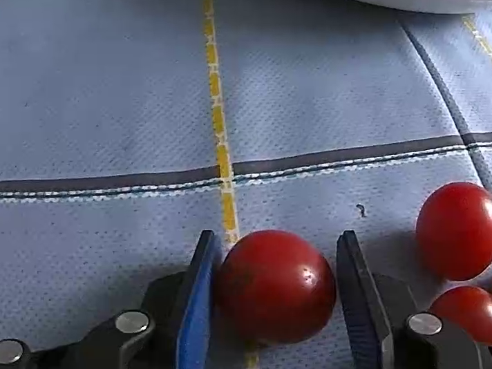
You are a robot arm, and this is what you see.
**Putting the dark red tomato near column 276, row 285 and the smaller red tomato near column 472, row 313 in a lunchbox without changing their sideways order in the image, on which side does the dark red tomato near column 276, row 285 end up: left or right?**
left

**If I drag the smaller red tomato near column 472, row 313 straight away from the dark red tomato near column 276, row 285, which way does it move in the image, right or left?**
right

